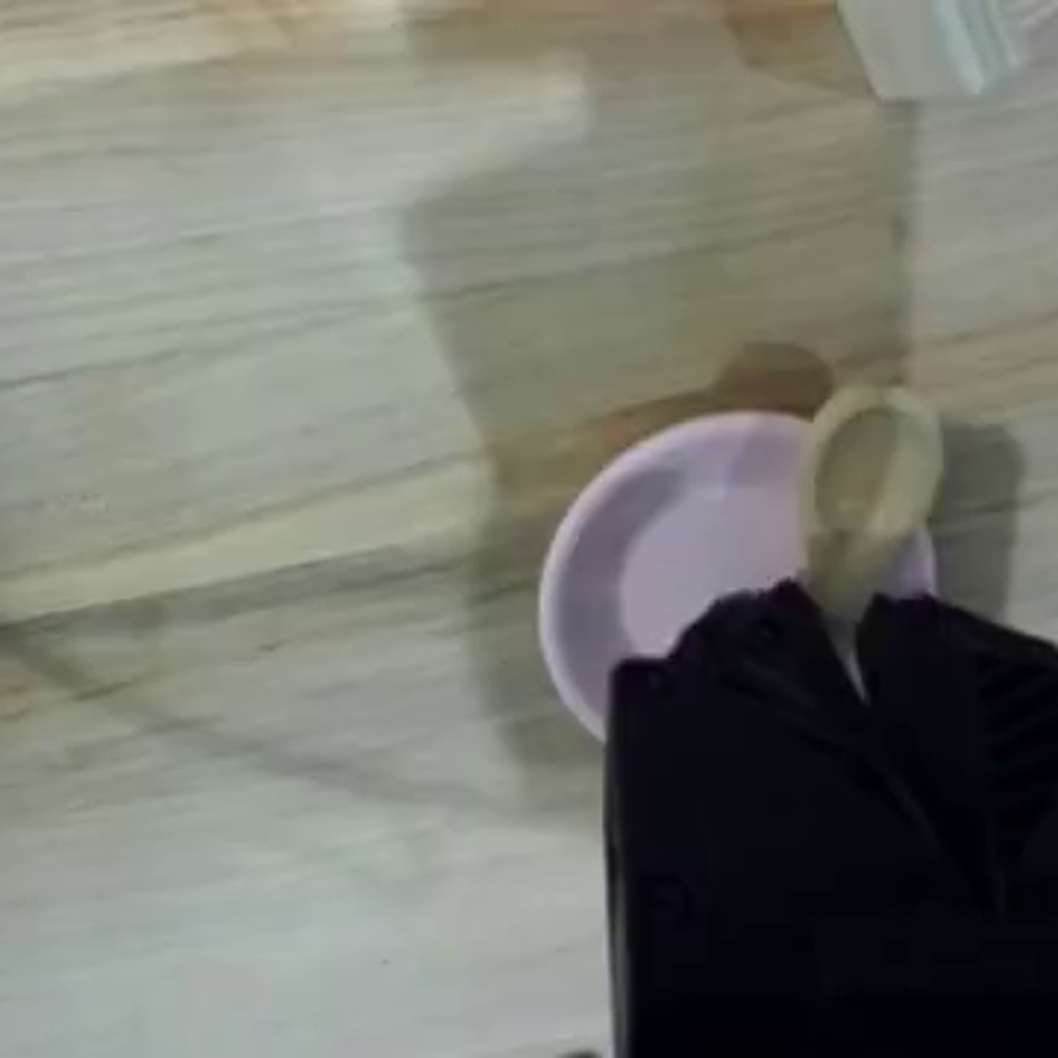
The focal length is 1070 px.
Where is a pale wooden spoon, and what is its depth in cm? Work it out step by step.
Position in the image: (865, 504)
Opposite edges: (802, 507), (932, 510)
Apparent size = √((932 − 802)² + (510 − 507)²) = 130 px
True size ≈ 2.5 cm
Depth = focal length × true size ÷ apparent size = 1070 × 2.5 ÷ 130 = 20.6 cm
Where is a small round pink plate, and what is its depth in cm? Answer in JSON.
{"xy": [648, 574], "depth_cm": 21.2}
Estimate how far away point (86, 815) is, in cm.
23.3
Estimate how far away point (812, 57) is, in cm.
18.7
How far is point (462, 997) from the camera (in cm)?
25.9
